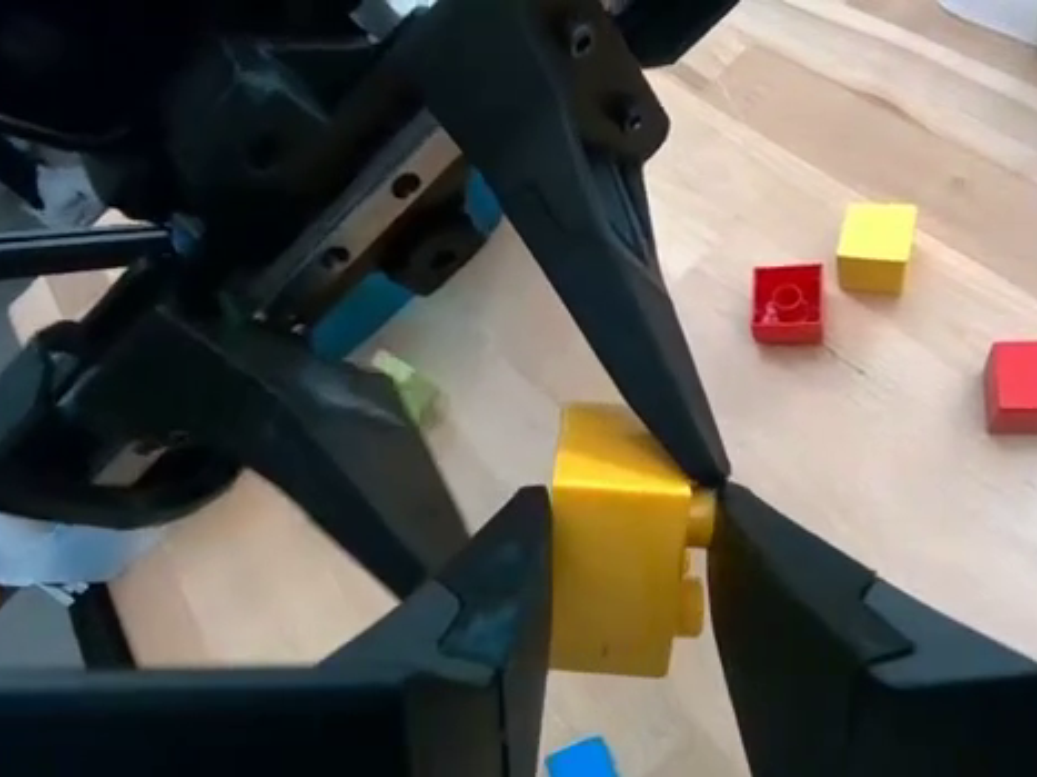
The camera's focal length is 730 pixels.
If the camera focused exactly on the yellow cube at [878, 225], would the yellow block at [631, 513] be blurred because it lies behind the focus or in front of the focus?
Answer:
In front of the focus.
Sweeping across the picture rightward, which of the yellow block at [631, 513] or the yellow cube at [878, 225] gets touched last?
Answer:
The yellow cube.
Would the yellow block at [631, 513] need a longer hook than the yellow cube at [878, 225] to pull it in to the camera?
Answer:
No.
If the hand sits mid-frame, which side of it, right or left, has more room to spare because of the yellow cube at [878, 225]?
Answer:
Left.
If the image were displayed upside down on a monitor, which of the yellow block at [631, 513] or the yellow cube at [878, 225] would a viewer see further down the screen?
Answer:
The yellow cube.
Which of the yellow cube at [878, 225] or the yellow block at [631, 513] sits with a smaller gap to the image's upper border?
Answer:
The yellow cube.
